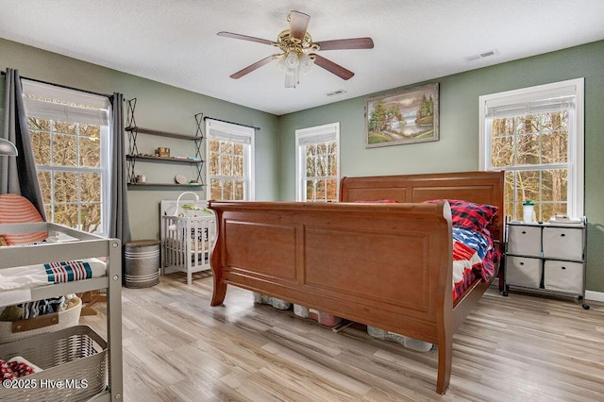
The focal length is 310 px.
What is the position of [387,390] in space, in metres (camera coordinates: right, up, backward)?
(0.47, -1.04, -1.71)

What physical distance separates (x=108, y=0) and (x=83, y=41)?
3.08 ft

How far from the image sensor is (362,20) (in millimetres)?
2842

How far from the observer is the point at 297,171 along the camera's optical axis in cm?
589

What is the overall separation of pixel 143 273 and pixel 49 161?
164 cm

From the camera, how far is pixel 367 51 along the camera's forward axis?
3.44m

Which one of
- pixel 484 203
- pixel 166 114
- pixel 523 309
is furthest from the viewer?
pixel 166 114

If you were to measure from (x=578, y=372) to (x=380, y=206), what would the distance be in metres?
1.58

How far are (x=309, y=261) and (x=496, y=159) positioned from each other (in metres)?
2.97

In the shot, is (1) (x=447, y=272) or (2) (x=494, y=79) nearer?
(1) (x=447, y=272)

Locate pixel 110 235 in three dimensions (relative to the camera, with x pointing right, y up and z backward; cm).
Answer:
(-229, -41, -373)

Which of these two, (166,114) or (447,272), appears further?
(166,114)

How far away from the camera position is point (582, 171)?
3.27m

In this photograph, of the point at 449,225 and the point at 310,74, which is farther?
the point at 310,74

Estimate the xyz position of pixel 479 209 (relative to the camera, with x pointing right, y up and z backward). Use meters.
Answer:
(1.87, -0.08, -3.28)

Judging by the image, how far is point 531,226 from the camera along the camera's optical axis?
129 inches

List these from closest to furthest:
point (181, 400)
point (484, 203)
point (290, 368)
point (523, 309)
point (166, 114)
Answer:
point (181, 400) → point (290, 368) → point (523, 309) → point (484, 203) → point (166, 114)

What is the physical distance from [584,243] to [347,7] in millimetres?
3135

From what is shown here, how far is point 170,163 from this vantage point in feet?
14.9

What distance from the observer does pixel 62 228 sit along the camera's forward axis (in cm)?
183

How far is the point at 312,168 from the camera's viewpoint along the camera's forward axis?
5762 millimetres

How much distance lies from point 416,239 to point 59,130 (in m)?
4.06

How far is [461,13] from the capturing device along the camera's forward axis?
8.91ft
